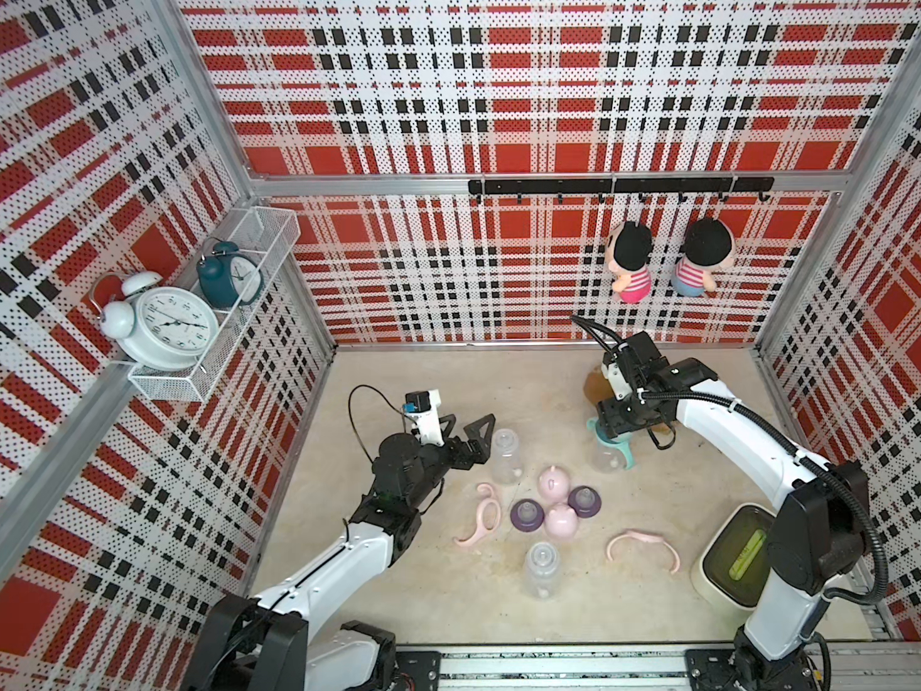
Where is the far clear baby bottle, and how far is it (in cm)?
(601, 457), 99.6 cm
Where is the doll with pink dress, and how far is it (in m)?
(630, 244), 0.961 m
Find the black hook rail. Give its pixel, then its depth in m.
(721, 185), 0.902 m
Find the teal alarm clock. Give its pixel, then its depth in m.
(229, 277), 0.724 m
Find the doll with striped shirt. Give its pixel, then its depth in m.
(709, 248), 0.939 m
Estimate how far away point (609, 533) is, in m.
0.907
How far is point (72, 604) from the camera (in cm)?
57.4
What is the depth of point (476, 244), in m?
1.056
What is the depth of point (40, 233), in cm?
53.9
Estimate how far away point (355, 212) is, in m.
0.981
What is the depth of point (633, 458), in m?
0.906
